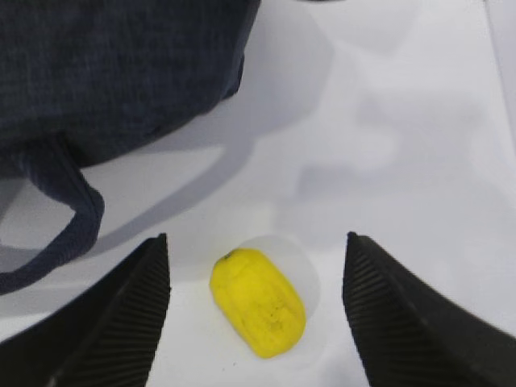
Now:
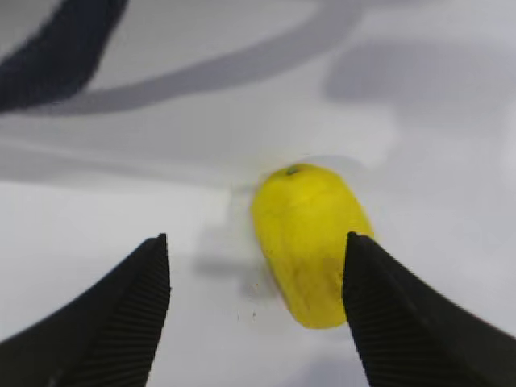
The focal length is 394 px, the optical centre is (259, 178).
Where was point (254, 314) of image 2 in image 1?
[235, 365]
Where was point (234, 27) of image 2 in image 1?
[174, 171]
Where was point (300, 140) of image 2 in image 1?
[237, 230]
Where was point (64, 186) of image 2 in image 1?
hidden
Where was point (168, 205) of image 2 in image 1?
hidden
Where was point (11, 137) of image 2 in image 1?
[45, 281]
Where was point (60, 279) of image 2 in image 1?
hidden
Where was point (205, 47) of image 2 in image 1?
[159, 188]
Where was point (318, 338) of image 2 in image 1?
[290, 372]
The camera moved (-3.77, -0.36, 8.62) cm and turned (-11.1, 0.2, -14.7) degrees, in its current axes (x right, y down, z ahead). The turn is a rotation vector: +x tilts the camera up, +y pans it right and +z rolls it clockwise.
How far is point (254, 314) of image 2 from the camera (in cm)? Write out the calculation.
Match in image 1: (235, 365)
Lens distortion: small
Corrected for the turn = (235, 365) rotated by (11.1, -0.2, 14.7) degrees = (201, 268)
Disparity in x = 201 - 254 = -53 px
Pixels from centre = 201 - 259 = -58 px
Depth = (focal length * move right - pixels from centre * move ahead) / disparity = (394 * (-3.77) - (-58) * 8.62) / (-53) = (-1485.38 - (-499.96)) / (-53) = -985.42 / (-53) = 18.6 cm
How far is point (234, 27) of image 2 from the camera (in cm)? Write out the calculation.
Match in image 1: (174, 171)
Lens distortion: small
Corrected for the turn = (174, 171) rotated by (11.1, -0.2, 14.7) degrees = (185, 72)
Disparity in x = 185 - 234 = -49 px
Pixels from centre = 185 - 259 = -74 px
Depth = (focal length * move right - pixels from centre * move ahead) / disparity = (394 * (-3.77) - (-74) * 8.62) / (-49) = (-1485.38 - (-637.88)) / (-49) = -847.5 / (-49) = 17.3 cm
